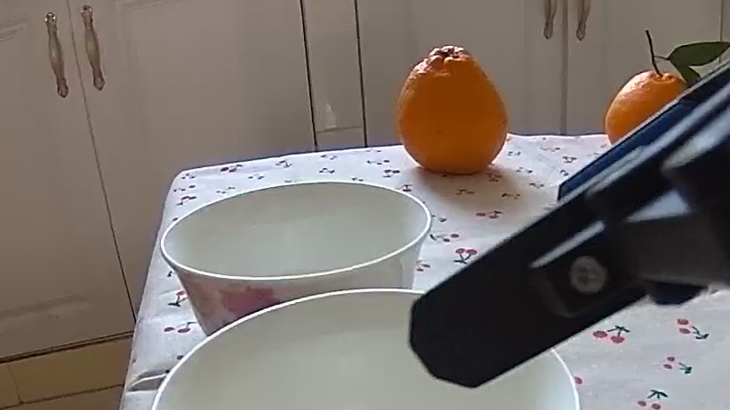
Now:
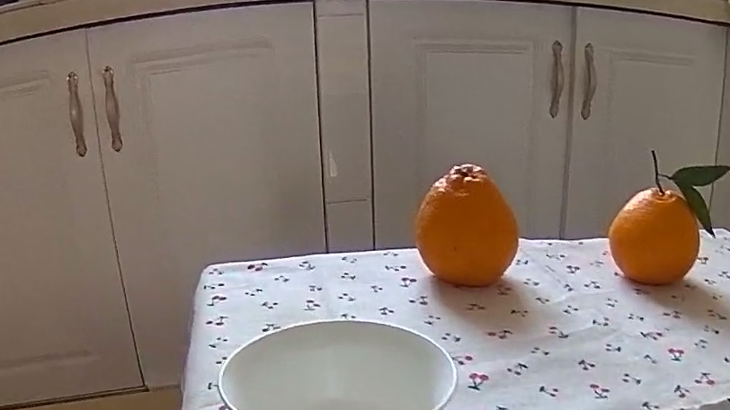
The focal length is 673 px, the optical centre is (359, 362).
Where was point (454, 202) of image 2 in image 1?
[435, 83]
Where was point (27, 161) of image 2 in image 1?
[9, 106]
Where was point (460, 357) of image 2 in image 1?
[446, 235]
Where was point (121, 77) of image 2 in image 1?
[101, 15]
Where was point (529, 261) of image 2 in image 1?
[522, 152]
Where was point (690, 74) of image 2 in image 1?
out of view
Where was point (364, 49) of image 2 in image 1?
out of view
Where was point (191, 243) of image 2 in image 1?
hidden
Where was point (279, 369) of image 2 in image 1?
[235, 235]
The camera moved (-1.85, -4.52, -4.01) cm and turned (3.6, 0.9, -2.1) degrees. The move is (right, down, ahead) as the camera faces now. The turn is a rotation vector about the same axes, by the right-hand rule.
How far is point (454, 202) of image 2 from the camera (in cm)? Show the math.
Match in image 1: (435, 83)
Lens distortion: too large to triangulate
Depth ≈ 49.1 cm
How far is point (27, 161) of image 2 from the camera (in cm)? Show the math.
Match in image 1: (9, 106)
Lens distortion: too large to triangulate
Depth ≈ 99.4 cm
